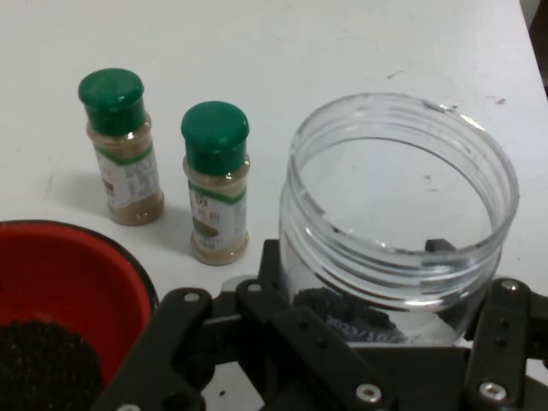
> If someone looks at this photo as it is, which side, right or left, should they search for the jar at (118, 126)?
Left.
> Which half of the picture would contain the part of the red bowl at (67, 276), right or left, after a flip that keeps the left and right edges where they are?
Left.
